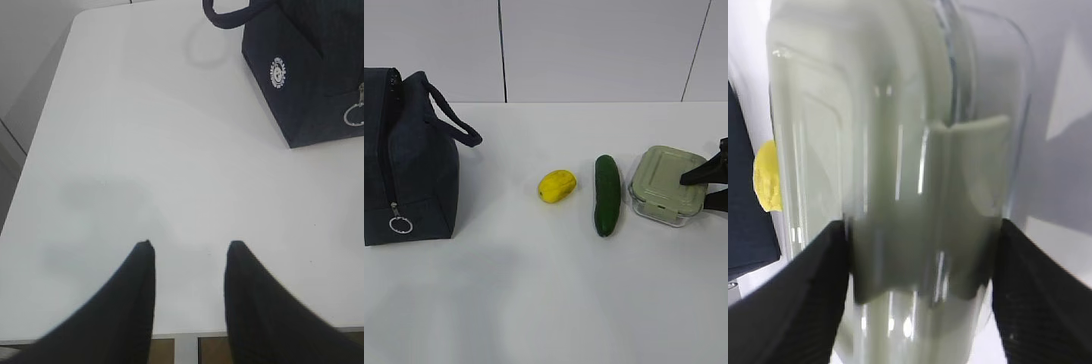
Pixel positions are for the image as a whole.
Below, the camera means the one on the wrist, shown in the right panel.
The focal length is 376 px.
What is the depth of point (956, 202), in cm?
9.3
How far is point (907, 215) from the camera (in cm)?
9.0
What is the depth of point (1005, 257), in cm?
10.0
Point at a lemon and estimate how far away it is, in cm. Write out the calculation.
Pixel: (767, 179)
Edges: (763, 143), (769, 211)
Apparent size = √((769 − 763)² + (211 − 143)²) = 68 px
True size ≈ 5.3 cm
Depth = focal length × true size ÷ apparent size = 376 × 5.3 ÷ 68 = 29.3 cm
